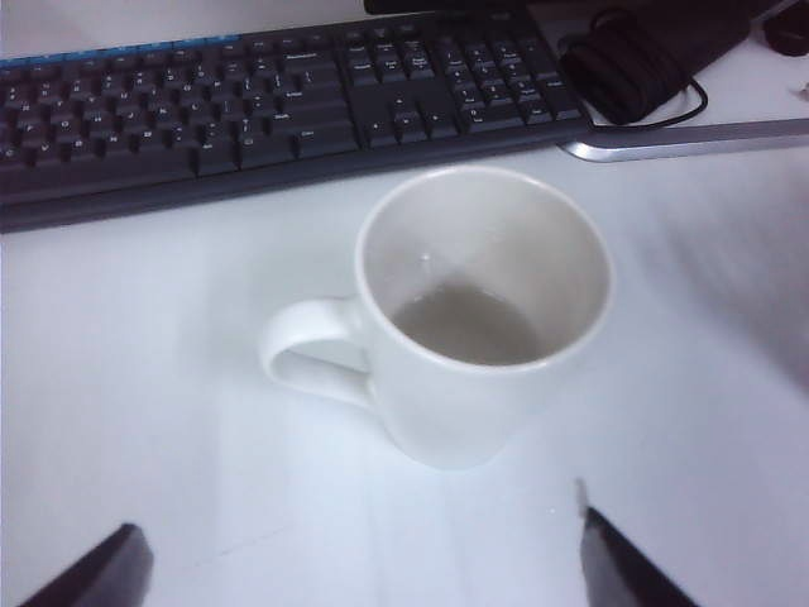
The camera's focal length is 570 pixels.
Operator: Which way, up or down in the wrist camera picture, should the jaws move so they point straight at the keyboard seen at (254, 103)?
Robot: Up.
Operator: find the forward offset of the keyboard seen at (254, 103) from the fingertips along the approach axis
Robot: 31.4 centimetres.
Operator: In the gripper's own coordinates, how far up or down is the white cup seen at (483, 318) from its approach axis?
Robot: Down: 5.7 centimetres.
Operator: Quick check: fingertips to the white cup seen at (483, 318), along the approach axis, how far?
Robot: 16.9 centimetres.
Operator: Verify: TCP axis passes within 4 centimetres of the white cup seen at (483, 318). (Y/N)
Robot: N.
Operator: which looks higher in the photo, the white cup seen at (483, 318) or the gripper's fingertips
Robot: The white cup seen at (483, 318).
